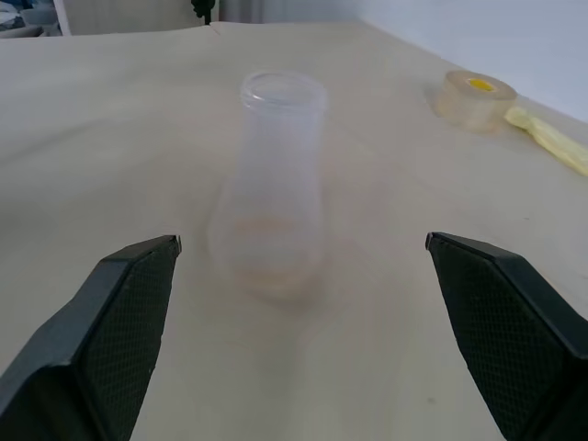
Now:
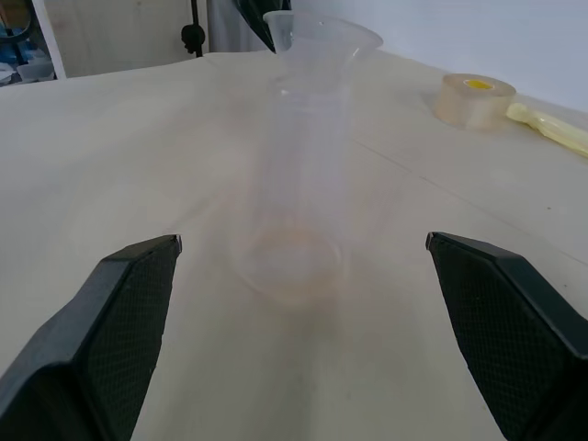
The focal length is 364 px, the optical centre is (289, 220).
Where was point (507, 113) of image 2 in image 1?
[506, 116]
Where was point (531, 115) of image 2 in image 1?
[529, 121]
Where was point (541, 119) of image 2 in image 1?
[538, 127]
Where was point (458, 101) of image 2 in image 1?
[459, 100]
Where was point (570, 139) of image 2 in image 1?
[562, 149]
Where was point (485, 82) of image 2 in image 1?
[489, 82]
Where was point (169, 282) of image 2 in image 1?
on the gripper
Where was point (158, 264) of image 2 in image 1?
on the gripper
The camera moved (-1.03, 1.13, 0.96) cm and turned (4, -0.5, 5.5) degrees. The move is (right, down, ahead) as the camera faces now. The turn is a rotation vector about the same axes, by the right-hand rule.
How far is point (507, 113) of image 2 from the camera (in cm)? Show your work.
In image 1: (506, 116)
Lens distortion: small
Corrected for the turn = (506, 116) rotated by (-4, 0.5, -5.5) degrees = (496, 122)
Disparity in x = 496 - 507 = -11 px
Pixels from centre = 496 - 289 = 207 px
Depth = (focal length · move right - pixels from centre · move ahead) / disparity = (364 · (-1.03) - 207 · 0.96) / (-11) = (-374.92 - 198.72) / (-11) = -573.64 / (-11) = 52.1 cm
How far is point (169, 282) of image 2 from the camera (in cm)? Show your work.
In image 1: it moves with the camera, so can't triangulate
Depth ≈ 9.3 cm
